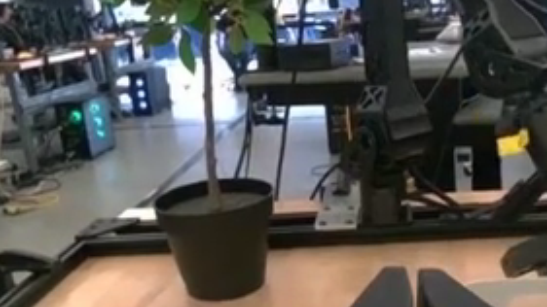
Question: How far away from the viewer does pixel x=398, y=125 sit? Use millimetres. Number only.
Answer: 690

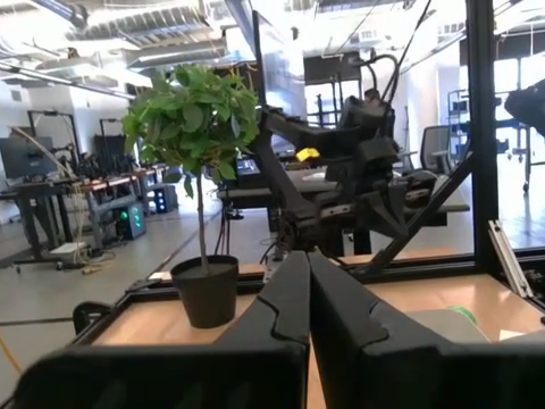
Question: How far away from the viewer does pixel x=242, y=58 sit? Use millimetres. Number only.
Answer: 5156

